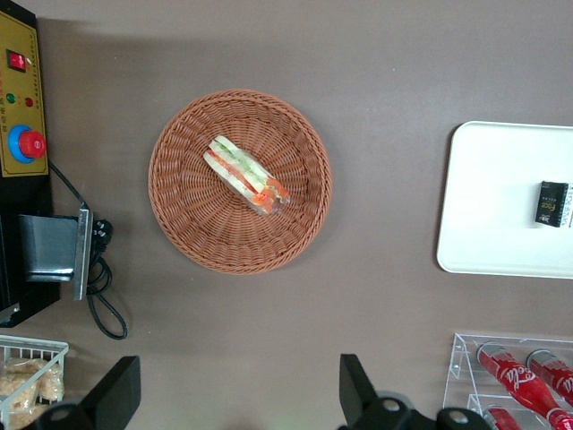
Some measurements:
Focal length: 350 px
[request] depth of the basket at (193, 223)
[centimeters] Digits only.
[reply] 60.5
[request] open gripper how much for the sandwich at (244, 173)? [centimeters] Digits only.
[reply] 5.2
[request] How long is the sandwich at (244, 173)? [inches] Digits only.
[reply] 5.8
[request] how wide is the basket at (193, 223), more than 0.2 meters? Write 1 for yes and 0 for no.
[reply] 1
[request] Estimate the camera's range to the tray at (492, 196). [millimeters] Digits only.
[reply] 608
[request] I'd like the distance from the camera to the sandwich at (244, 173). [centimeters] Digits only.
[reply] 50.1
